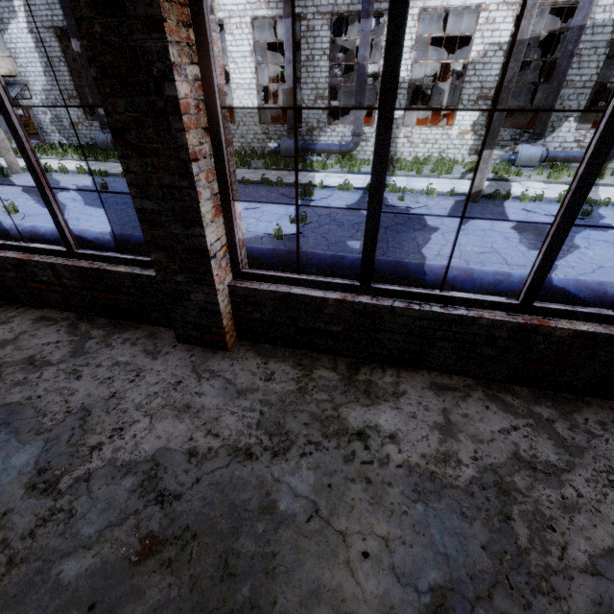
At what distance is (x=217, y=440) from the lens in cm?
238

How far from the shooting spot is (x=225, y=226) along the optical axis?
9.04ft

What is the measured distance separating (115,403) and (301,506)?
1823 millimetres

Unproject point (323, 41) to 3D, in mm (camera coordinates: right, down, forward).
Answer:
(925, -14608, 16906)

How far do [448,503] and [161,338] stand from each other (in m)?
3.03

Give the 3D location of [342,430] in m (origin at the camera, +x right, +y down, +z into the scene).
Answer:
(0.28, 0.99, 2.46)

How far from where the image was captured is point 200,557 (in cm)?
178

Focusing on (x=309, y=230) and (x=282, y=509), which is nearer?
(x=282, y=509)

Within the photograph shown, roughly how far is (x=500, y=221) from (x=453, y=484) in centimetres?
1033

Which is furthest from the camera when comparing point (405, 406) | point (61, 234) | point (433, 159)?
point (433, 159)

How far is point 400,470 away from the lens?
7.20 feet

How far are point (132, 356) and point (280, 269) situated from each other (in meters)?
2.55

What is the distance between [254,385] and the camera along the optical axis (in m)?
2.84

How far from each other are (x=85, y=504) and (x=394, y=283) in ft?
13.7

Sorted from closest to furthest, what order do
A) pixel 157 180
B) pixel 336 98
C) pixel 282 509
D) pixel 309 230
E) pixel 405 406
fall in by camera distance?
pixel 282 509, pixel 157 180, pixel 405 406, pixel 309 230, pixel 336 98

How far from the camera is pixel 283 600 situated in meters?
1.63

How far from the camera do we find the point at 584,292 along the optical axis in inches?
164

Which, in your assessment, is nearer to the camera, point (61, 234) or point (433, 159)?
point (61, 234)

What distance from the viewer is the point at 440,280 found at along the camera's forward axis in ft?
14.8

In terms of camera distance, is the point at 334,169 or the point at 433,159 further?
the point at 433,159

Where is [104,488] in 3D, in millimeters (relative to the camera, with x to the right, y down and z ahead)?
(-1385, 1241, 2096)

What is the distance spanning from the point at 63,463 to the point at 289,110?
798 inches

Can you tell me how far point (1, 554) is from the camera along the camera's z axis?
1799 mm
